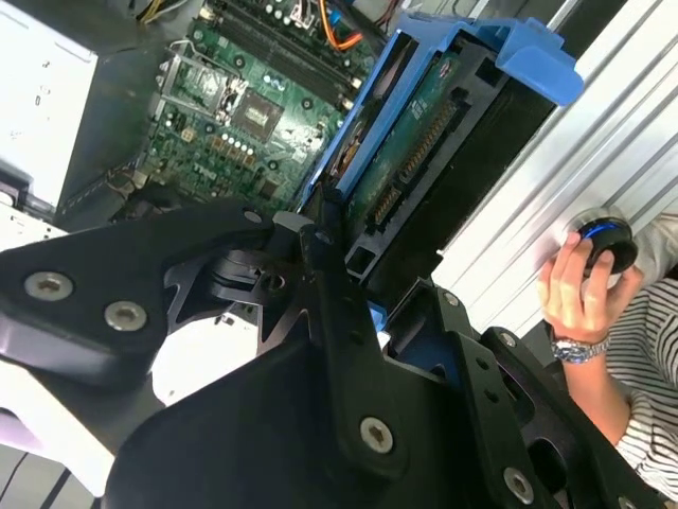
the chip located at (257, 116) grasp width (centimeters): 3.9
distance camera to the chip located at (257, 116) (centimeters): 42.5
